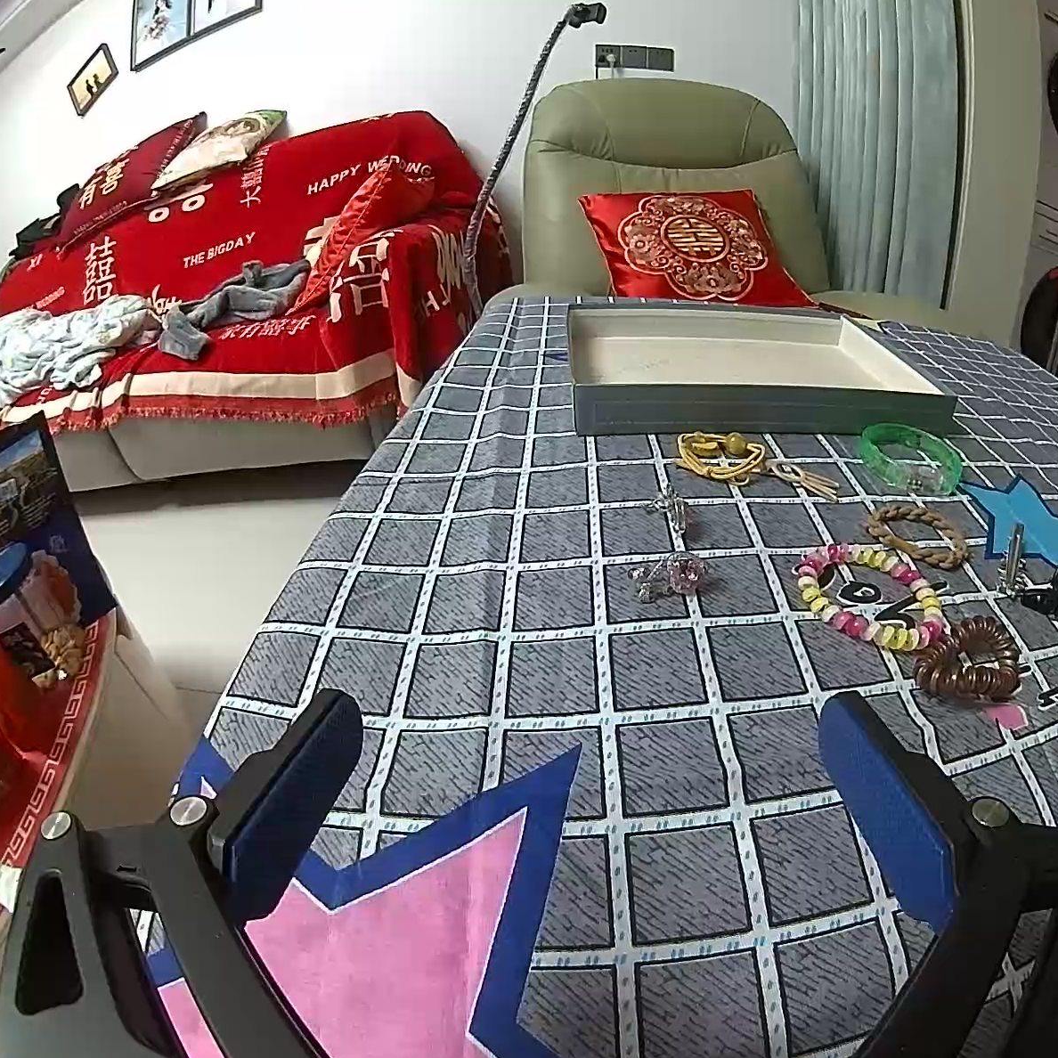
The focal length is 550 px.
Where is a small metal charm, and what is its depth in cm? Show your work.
Pixel: (679, 572)
Edges: (634, 582), (704, 569)
Apparent size = sqrt((704 - 634)^2 + (582 - 569)^2) = 71 px
True size: about 3.2 cm
Depth = focal length * true size / apparent size = 550 * 3.2 / 71 = 24.8 cm
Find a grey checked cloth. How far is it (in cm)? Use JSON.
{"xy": [723, 933], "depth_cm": 12.2}
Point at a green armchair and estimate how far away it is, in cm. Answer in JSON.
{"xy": [599, 134], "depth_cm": 108.5}
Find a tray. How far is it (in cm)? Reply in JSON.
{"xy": [649, 367], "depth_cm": 43.6}
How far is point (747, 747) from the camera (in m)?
0.17
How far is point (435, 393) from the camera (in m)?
0.41
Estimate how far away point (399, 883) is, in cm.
13.6
